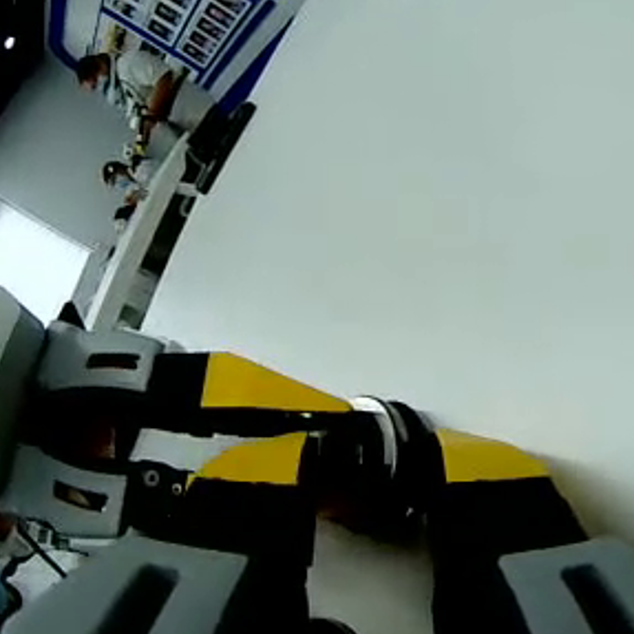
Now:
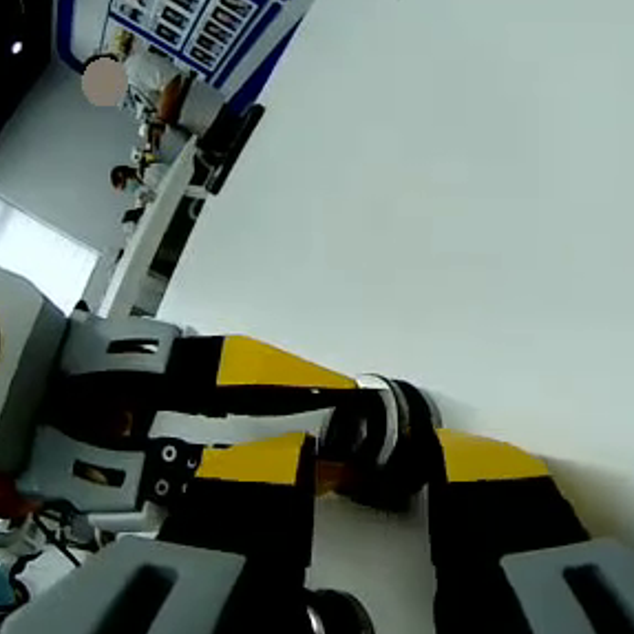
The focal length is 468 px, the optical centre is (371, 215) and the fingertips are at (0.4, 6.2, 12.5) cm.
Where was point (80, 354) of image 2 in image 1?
[58, 369]
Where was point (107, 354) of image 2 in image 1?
[86, 369]
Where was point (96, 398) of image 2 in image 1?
[75, 416]
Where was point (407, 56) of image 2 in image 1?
[399, 58]
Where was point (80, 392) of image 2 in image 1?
[59, 408]
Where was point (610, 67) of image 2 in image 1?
[609, 71]
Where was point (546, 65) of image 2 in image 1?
[542, 68]
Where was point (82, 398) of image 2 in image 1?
[62, 415]
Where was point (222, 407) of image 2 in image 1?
[208, 426]
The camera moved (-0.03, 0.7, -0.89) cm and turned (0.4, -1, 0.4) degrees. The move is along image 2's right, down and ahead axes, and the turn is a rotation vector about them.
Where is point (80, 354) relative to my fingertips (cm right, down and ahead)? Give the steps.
Same point in image 1: (58, 369)
Lens distortion: too large to triangulate
Depth: about 14.8 cm
Right of the camera: about -11.1 cm
Down from the camera: about 5.3 cm
From the fingertips = (right, down, depth) - fingertips = (-11.1, 5.3, 14.8) - (0.4, 6.2, 12.5) = (-11.5, -0.9, 2.3) cm
Would the fingertips close on that exact spot? no
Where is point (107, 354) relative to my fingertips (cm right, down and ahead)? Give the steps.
Same point in image 1: (86, 369)
Lens distortion: too large to triangulate
Depth: about 14.9 cm
Right of the camera: about -9.8 cm
Down from the camera: about 5.2 cm
From the fingertips = (right, down, depth) - fingertips = (-9.8, 5.2, 14.9) - (0.4, 6.2, 12.5) = (-10.2, -1.0, 2.4) cm
Would the fingertips close on that exact spot? no
